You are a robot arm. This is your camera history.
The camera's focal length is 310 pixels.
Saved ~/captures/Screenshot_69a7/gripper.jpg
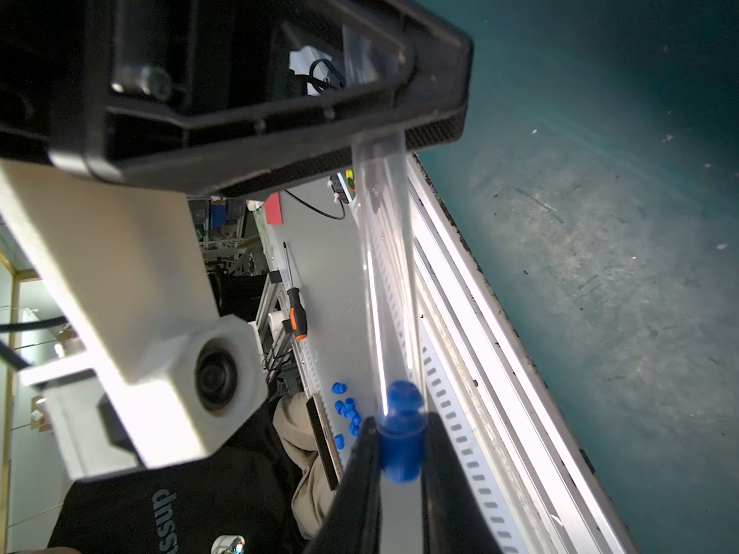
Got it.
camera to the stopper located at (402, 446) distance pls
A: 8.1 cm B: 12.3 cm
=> A
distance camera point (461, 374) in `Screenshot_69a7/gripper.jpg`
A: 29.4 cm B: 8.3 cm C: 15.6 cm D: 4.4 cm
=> A
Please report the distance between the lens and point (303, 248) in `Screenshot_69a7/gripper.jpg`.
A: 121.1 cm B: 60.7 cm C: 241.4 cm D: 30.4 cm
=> B
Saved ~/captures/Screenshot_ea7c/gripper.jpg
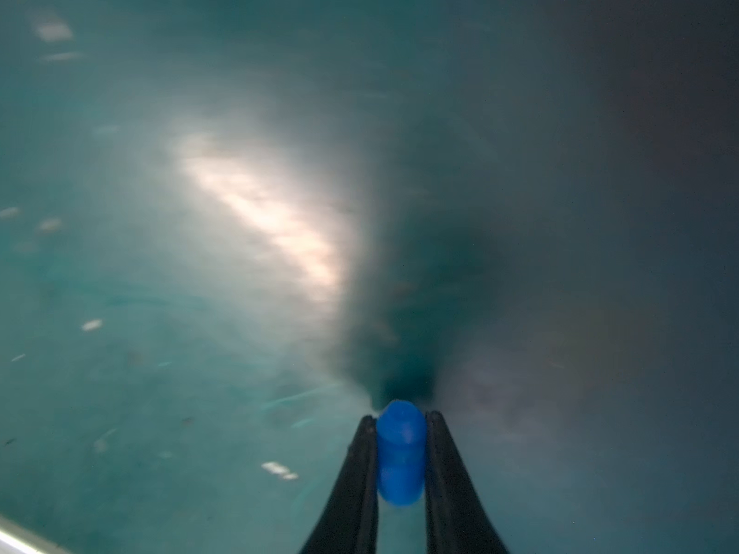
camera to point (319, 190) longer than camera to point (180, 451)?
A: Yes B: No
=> B
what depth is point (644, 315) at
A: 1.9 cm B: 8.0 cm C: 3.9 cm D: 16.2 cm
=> B
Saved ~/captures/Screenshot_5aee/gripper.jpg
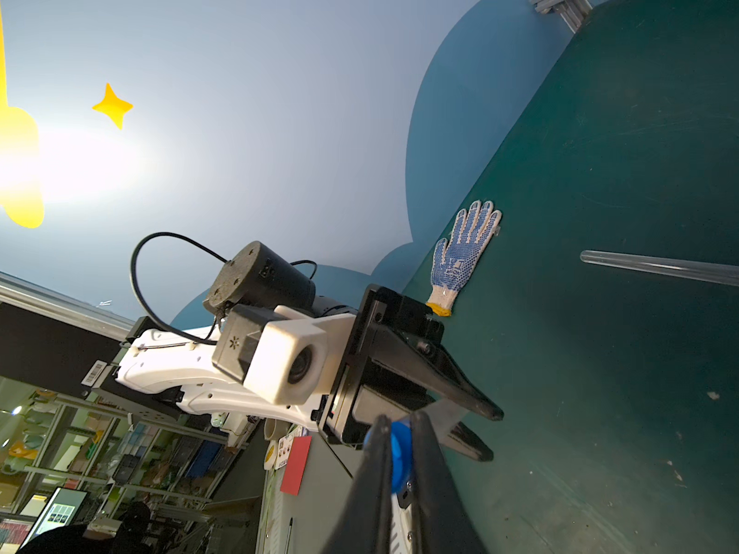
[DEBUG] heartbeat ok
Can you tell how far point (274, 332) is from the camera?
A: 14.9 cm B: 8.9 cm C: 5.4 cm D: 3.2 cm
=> A
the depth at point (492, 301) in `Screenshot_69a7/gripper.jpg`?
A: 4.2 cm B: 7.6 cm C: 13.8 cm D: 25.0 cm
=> D
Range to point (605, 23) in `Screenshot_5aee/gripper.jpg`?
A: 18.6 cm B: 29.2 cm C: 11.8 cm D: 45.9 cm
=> D
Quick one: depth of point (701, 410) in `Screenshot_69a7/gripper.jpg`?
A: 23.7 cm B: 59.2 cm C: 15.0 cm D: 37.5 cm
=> C
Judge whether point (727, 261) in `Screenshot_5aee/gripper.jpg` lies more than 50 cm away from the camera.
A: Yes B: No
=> B
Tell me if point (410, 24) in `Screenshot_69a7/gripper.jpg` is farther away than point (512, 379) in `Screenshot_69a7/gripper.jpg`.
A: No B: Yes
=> A
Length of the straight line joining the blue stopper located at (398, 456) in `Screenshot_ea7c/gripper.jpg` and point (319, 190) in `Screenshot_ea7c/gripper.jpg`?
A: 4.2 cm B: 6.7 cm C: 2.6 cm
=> B
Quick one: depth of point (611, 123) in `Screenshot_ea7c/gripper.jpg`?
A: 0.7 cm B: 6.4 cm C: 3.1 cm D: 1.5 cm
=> B
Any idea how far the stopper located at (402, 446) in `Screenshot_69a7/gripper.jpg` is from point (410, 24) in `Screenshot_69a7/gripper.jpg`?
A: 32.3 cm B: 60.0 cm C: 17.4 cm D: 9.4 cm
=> D
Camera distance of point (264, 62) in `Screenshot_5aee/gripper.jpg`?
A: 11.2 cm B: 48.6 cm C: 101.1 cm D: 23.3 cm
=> B
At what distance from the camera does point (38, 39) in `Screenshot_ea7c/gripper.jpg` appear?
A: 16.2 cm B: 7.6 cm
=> B
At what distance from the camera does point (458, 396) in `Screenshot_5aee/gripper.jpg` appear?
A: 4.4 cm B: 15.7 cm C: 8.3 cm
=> B
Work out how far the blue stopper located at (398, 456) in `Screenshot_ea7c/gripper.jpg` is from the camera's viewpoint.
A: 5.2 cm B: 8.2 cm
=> B
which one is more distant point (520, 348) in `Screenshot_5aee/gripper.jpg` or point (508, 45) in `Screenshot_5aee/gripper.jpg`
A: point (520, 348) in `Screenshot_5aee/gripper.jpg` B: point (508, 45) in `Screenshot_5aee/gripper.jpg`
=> B
